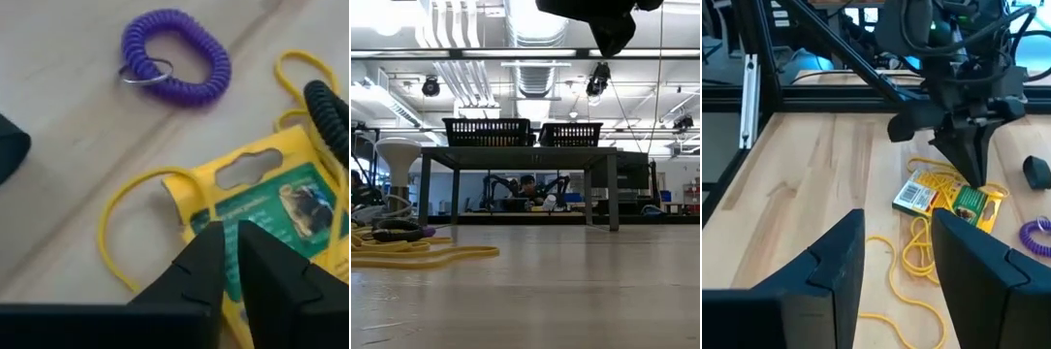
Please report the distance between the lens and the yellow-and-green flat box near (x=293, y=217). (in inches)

4.9 inches.

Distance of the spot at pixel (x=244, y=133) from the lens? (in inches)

Roughly 6.0 inches from the viewpoint.

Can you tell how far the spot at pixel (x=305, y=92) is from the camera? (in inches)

Close to 5.9 inches.

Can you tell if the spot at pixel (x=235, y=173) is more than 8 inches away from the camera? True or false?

False

